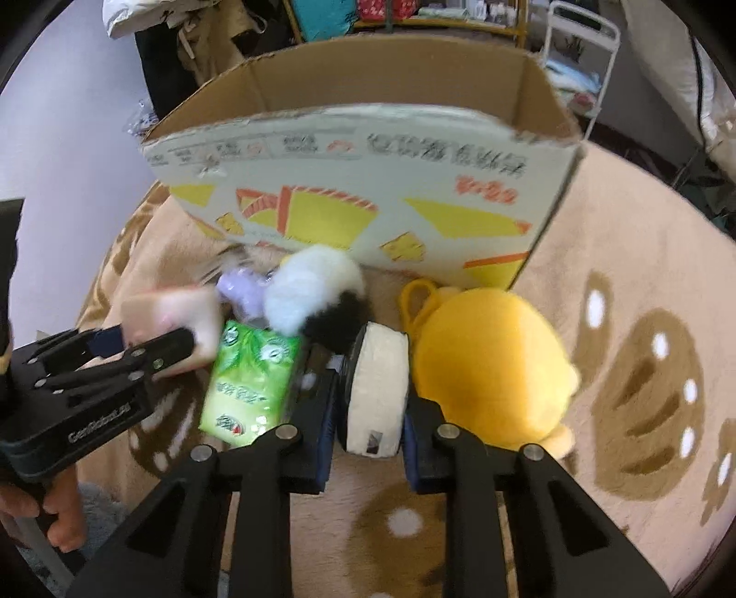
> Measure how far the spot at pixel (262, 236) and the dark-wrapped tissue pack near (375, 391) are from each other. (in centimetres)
14.7cm
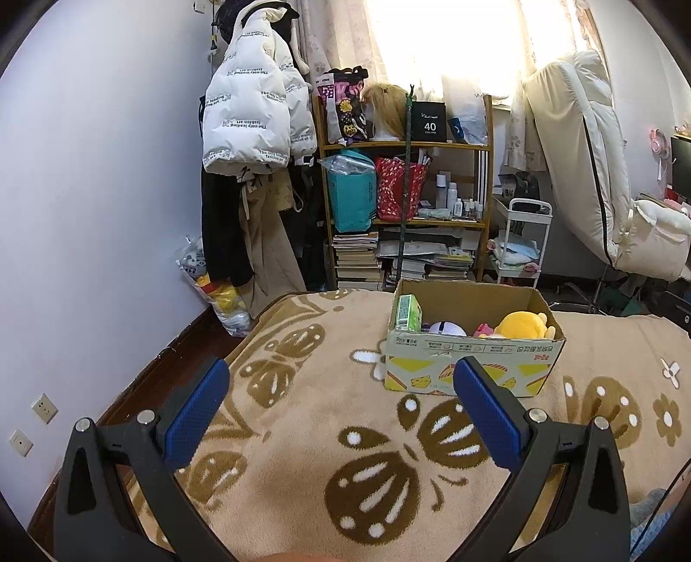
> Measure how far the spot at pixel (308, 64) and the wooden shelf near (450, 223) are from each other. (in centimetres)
97.6cm
